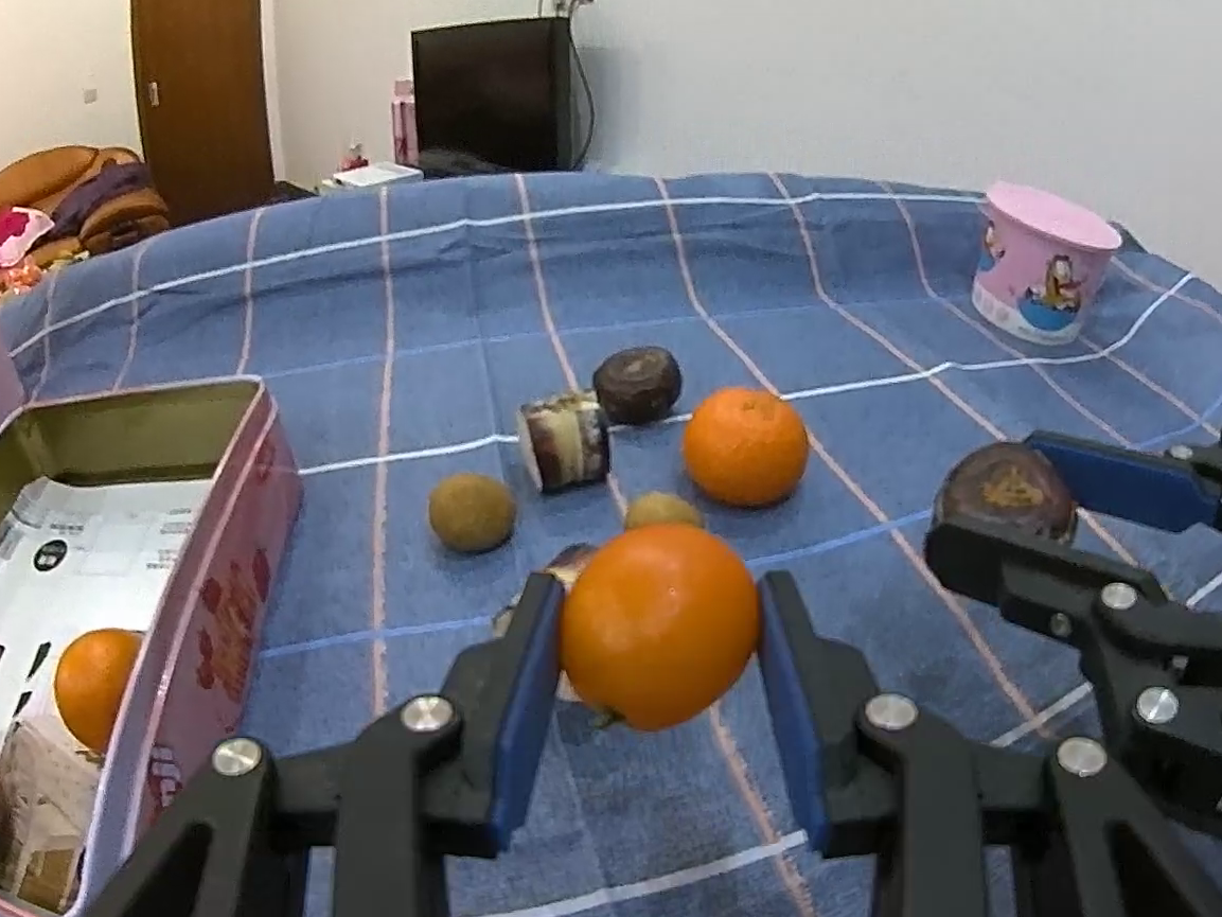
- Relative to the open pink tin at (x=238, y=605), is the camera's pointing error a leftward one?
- no
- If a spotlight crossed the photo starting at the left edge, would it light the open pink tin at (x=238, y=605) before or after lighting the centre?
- before
